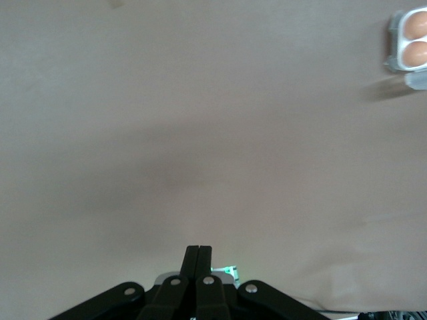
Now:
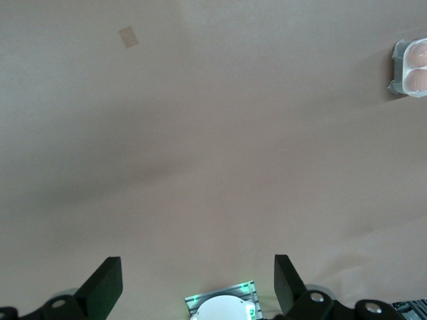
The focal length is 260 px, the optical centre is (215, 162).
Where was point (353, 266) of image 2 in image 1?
[345, 262]
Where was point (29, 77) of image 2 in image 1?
[19, 34]
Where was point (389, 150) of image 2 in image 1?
[385, 134]
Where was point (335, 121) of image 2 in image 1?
[325, 97]
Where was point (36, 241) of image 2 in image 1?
[22, 201]
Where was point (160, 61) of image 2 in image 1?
[144, 24]
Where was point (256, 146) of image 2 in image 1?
[240, 119]
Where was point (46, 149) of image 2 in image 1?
[34, 108]
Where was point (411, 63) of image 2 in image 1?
[409, 34]
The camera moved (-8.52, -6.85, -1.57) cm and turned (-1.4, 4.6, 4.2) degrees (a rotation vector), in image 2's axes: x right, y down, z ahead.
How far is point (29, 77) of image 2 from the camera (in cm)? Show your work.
Same point in image 1: (19, 34)
Lens distortion: small
With the camera's turn undone = (19, 34) rotated by (1.4, -4.6, -4.2) degrees = (-29, 33)
Shift in x = -29 - 29 = -58 px
Pixels from centre = -29 - 215 = -244 px
Depth = (focal length × move right - pixels from centre × move ahead) / shift = (260 × (-8.52) - (-244) × (-1.57)) / (-58) = (-2215.2 - 383.08) / (-58) = -2598.28 / (-58) = 44.8 cm
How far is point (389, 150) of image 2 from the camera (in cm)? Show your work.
Same point in image 1: (385, 134)
Lens distortion: small
With the camera's turn undone = (385, 134) rotated by (1.4, -4.6, -4.2) degrees = (355, 118)
Shift in x = 355 - 389 = -34 px
Pixels from centre = 355 - 215 = 140 px
Depth = (focal length × move right - pixels from centre × move ahead) / shift = (260 × (-8.52) - 140 × (-1.57)) / (-34) = (-2215.2 - (-219.8)) / (-34) = -1995.4 / (-34) = 58.7 cm
